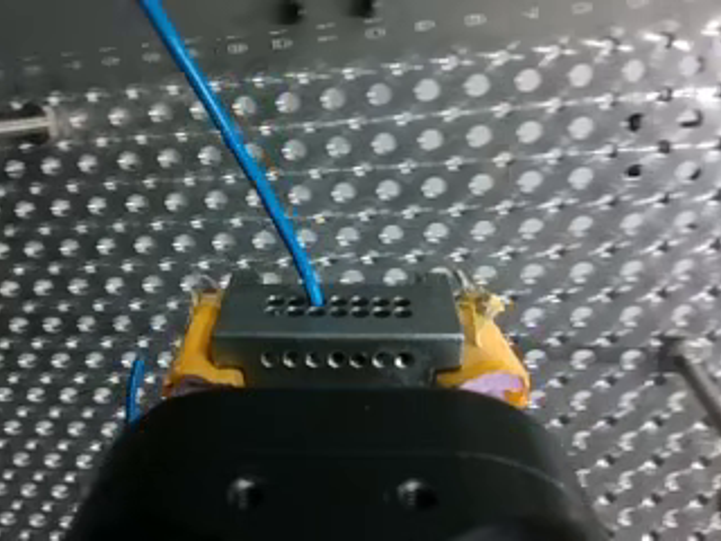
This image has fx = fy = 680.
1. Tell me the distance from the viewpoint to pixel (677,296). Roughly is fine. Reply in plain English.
It's roughly 12in from the lens.
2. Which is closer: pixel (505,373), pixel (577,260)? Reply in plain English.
Pixel (505,373), I think.
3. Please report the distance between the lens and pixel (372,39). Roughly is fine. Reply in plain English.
11in, roughly.
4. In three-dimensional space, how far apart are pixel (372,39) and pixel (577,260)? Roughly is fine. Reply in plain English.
Close to 5in.
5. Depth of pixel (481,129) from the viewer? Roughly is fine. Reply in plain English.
It's roughly 11in from the lens.
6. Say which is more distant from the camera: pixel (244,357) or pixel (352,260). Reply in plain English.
I'd go with pixel (352,260).
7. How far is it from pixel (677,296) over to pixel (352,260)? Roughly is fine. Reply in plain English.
Roughly 6in.
